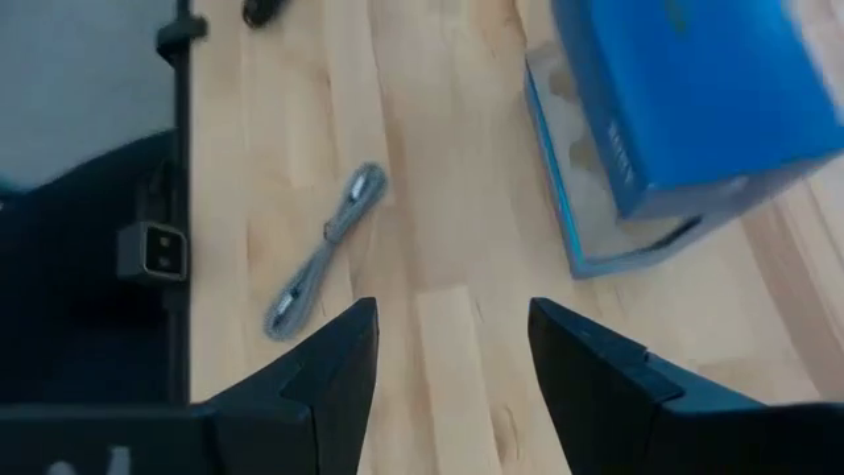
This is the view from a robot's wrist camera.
Which direction and how far sideways to align the fingertips with the blue box at (716, 126)? Round it.
Answer: right: 0.09m
In the wrist camera's image, what's the vertical gap between the blue box at (716, 126) and the gripper's pointing direction? Round it.
Answer: up: 0.04m
